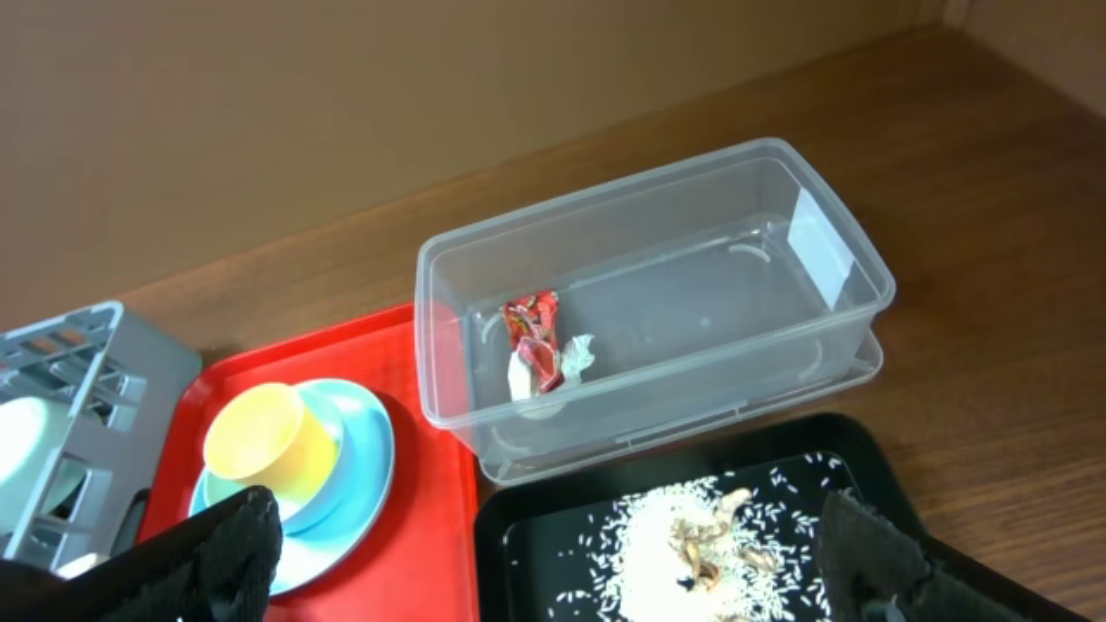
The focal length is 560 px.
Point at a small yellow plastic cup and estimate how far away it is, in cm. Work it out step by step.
Position in the image: (270, 448)
Edges: (217, 419), (334, 459)
Size in pixels = √((334 - 217)² + (459 - 419)²) = 124 px
True size ≈ 9.2 cm
Depth = focal length × true size / size in pixels = 560 × 9.2 / 124 = 41.5 cm
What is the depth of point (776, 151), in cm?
45.0
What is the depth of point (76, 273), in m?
0.689
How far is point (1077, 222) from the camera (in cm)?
45.4
